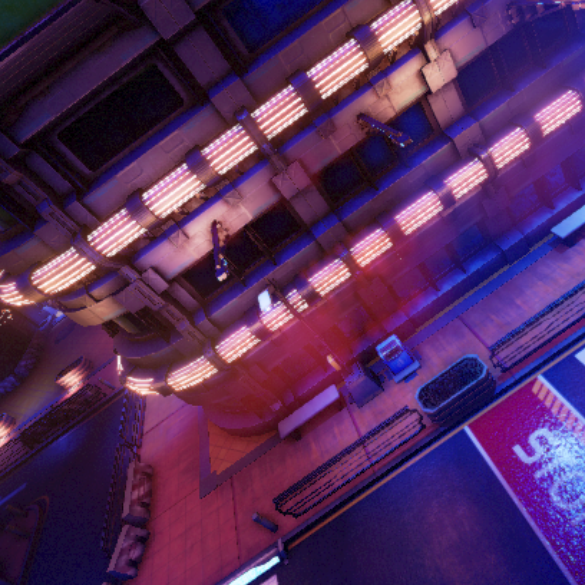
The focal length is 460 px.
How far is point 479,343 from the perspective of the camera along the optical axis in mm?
14263

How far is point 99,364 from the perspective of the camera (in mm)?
31325

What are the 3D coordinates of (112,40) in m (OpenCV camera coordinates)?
(-3.87, -5.56, 10.63)

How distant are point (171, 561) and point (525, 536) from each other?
11645mm

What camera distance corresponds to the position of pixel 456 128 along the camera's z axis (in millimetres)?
13093

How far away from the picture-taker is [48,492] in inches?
969

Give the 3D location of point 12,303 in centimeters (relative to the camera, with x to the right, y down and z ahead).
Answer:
(-762, 27, 1390)

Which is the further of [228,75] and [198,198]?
[198,198]

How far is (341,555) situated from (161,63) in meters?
13.6

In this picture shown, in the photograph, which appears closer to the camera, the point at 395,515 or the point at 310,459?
the point at 395,515

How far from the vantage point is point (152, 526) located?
18.0m

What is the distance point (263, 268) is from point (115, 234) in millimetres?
4311

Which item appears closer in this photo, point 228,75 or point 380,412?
point 228,75

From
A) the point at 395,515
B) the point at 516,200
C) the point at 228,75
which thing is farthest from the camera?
the point at 516,200

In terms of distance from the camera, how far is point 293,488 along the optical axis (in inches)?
531

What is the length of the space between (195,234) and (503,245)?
10.4 metres

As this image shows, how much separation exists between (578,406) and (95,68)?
47.0 feet

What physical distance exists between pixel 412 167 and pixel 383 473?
30.1 ft

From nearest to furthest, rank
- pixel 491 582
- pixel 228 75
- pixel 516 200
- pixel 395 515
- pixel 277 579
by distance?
pixel 491 582 → pixel 228 75 → pixel 395 515 → pixel 277 579 → pixel 516 200

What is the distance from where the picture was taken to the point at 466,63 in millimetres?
12592

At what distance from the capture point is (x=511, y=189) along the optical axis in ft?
46.9

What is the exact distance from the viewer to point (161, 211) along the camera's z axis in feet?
38.9

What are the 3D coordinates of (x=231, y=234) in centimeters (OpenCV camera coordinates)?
(-163, -167, 1335)
